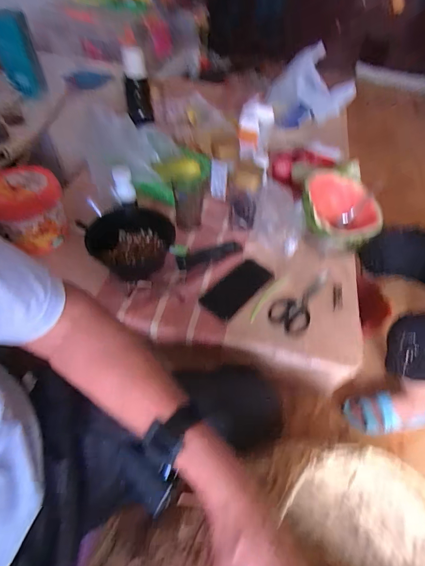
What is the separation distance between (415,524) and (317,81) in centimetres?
127.5

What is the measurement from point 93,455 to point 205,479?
0.688 feet

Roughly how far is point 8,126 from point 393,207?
6.380ft

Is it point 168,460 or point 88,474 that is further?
point 88,474

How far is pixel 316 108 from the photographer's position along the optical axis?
122.2 cm

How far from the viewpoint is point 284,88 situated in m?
1.20

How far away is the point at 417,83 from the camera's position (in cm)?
219.0

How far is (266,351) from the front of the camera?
22.16 inches

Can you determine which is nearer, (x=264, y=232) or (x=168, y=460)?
(x=168, y=460)

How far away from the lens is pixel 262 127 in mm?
865

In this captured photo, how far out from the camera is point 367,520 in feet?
1.91

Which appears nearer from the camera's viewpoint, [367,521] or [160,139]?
[367,521]

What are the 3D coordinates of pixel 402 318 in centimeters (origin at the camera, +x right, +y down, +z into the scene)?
(42.0, 7.8, 68.8)

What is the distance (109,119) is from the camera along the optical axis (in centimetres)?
82.8

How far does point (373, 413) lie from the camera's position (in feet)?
2.86

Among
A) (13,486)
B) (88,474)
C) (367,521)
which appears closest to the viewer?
(13,486)

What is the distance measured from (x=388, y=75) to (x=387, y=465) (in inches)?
106.60

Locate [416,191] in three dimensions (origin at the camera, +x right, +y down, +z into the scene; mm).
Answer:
(1188, -532, 1803)

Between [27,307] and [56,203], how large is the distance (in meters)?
0.41

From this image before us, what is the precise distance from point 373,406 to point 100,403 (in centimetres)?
80.8

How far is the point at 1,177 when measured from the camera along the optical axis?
2.034ft

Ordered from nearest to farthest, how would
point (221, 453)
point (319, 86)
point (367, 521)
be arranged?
1. point (221, 453)
2. point (367, 521)
3. point (319, 86)

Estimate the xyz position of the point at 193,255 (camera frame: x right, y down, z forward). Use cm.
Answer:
(-3.9, -5.8, 67.4)
